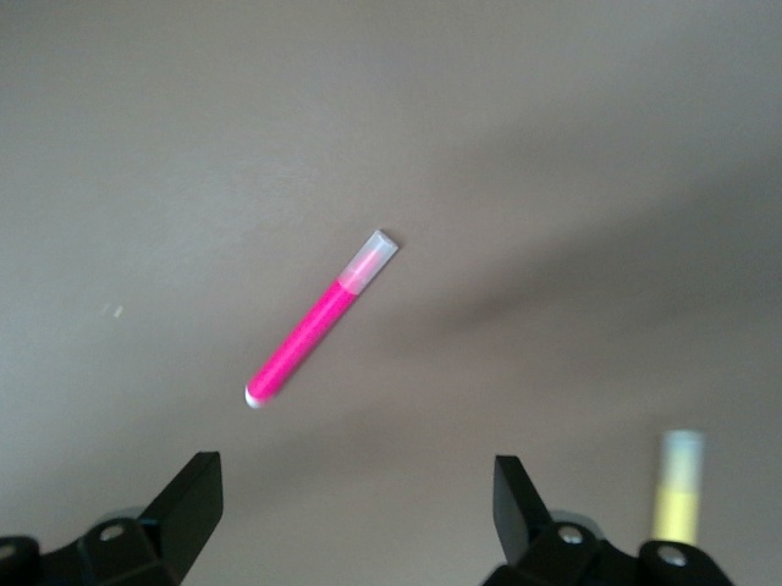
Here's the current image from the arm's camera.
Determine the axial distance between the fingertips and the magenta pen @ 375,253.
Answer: Approximately 111 mm
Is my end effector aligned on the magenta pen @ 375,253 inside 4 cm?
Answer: Nope
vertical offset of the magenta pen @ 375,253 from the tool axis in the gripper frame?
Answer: Up 71 mm
